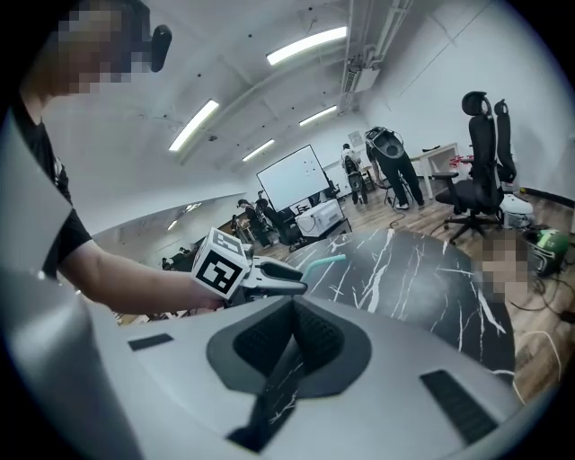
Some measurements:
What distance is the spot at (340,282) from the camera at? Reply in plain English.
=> Relative to the camera, the spot at (340,282) sits at a depth of 0.34 meters.
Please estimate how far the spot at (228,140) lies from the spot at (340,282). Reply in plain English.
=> distance from the spot at (228,140) to the spot at (340,282) is roughly 4.67 meters
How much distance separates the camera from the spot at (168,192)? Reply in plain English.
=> The distance between the lens and the spot at (168,192) is 2.61 meters.
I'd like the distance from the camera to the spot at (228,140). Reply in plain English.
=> The scene depth at the spot at (228,140) is 3.49 meters.
